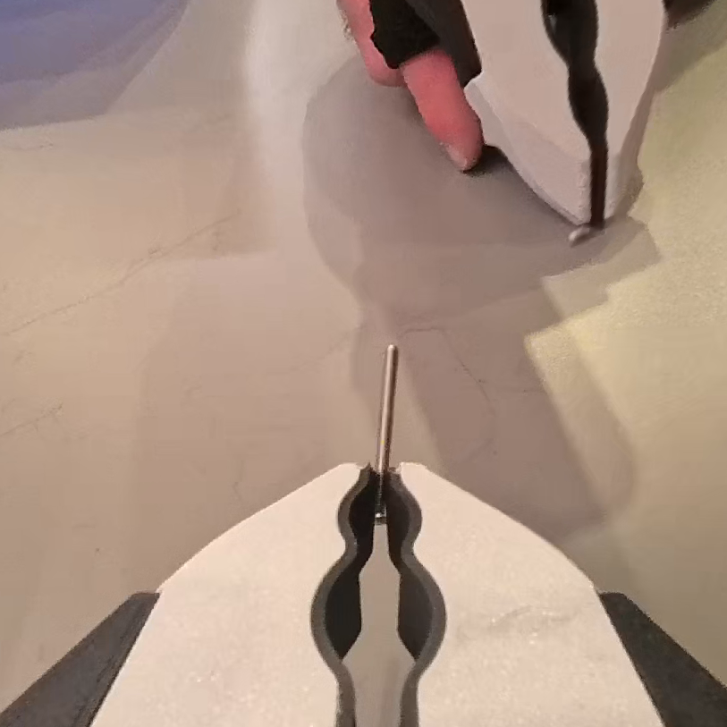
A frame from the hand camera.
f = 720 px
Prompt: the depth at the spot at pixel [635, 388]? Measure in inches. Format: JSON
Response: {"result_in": 8.2}

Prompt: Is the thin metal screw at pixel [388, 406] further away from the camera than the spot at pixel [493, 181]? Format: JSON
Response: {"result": false}

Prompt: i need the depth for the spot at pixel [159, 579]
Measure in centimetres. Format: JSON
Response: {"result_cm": 19.0}

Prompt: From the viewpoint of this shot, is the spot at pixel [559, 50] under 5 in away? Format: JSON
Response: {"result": false}

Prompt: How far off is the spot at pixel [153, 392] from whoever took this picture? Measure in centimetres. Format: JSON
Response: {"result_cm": 23.6}

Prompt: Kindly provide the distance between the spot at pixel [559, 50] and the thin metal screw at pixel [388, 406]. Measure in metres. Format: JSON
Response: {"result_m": 0.113}

